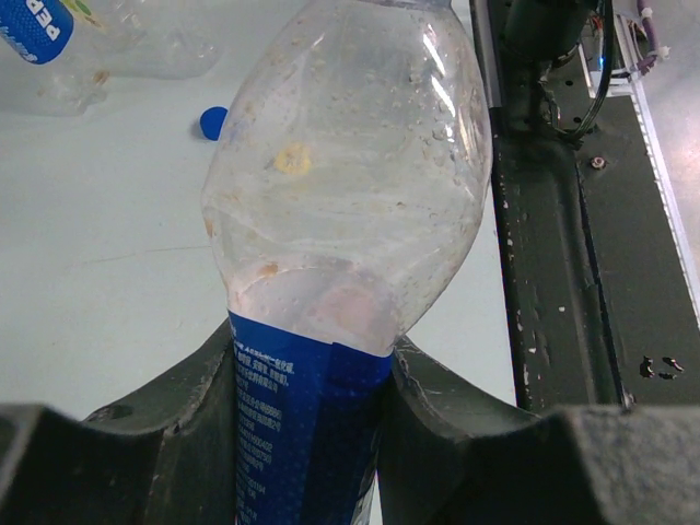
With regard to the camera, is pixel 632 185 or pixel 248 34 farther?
pixel 248 34

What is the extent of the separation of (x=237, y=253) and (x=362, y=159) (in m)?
0.033

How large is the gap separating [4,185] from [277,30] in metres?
0.301

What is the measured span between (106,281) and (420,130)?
0.350 meters

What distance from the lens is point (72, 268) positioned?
37.4 cm

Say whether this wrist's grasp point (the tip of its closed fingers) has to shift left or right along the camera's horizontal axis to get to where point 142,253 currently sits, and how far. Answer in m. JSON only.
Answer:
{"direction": "left", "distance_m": 0.159}

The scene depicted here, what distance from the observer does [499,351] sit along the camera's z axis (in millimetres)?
335

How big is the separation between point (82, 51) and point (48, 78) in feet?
0.170

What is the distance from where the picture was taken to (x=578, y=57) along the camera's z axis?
42.2 cm

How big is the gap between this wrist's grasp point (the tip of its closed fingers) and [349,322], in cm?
5.7

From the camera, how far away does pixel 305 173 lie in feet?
0.309

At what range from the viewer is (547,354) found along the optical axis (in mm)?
331

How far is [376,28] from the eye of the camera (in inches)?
3.60

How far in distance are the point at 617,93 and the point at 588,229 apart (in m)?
0.140

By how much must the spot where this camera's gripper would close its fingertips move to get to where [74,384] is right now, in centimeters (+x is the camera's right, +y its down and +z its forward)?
(-19.3, 7.3, 18.6)

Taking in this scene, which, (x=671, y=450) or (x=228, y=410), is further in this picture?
(x=228, y=410)

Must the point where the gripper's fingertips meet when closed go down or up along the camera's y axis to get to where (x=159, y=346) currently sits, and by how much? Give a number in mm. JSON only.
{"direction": "down", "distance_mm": 45}

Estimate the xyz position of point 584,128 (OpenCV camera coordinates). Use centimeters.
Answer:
(17.7, -10.2, 36.7)

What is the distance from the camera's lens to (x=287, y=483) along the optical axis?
0.336ft

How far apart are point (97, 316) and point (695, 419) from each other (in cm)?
39.3

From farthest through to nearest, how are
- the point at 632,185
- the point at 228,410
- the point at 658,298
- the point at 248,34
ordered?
the point at 248,34 → the point at 632,185 → the point at 658,298 → the point at 228,410

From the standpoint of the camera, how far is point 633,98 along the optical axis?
413 mm

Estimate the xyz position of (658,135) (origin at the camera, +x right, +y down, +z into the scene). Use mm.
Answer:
(253, -105, 400)

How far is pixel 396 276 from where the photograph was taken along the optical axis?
93 millimetres

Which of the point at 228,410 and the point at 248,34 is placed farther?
the point at 248,34

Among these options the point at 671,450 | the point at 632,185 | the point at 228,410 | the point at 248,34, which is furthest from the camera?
the point at 248,34

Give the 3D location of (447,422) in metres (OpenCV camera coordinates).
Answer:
(0.013, 0.022, 0.065)
